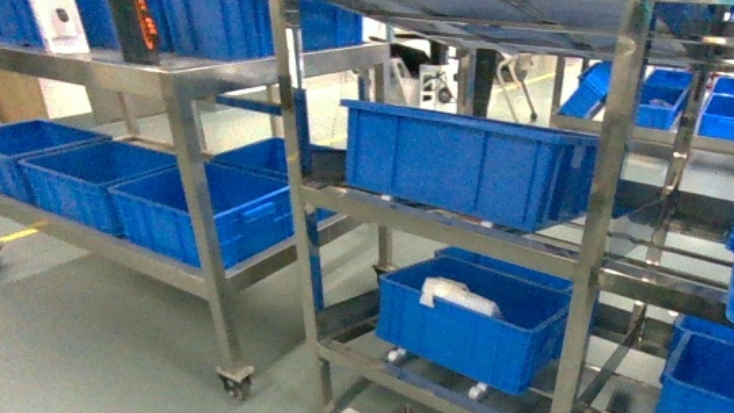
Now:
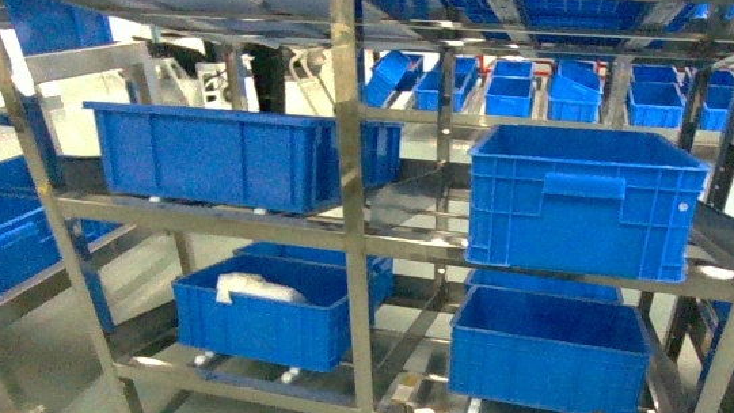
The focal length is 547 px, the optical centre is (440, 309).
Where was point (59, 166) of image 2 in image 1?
[309, 156]
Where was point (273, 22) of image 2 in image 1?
[528, 30]
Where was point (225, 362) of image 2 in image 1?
[414, 362]
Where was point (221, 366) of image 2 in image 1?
[410, 365]
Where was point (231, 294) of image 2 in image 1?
[434, 298]
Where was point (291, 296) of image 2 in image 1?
[492, 311]
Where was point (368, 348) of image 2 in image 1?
[574, 385]
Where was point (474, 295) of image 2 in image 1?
[687, 343]
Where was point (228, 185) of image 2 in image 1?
[460, 193]
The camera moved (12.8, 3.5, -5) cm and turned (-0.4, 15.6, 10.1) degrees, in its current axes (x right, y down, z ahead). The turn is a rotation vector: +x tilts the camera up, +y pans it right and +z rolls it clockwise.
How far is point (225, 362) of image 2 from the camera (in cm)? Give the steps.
In image 1: (414, 362)
Lens distortion: small
Corrected for the turn = (414, 362) rotated by (0.4, -15.6, -10.1) degrees = (270, 378)
Disparity in x = 270 − 225 = 45 px
Pixels from centre = 270 − 440 = -170 px
Depth = (focal length × move right − pixels from centre × move ahead) ÷ disparity = (547 × 12.8 − (-170) × (-5)) ÷ 45 = (7001.6 − 850) ÷ 45 = 6151.6 ÷ 45 = 136.7 cm
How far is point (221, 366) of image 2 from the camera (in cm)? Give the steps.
In image 1: (410, 365)
Lens distortion: small
Corrected for the turn = (410, 365) rotated by (0.4, -15.6, -10.1) degrees = (266, 382)
Disparity in x = 266 − 221 = 45 px
Pixels from centre = 266 − 440 = -174 px
Depth = (focal length × move right − pixels from centre × move ahead) ÷ disparity = (547 × 12.8 − (-174) × (-5)) ÷ 45 = (7001.6 − 870) ÷ 45 = 6131.6 ÷ 45 = 136.3 cm
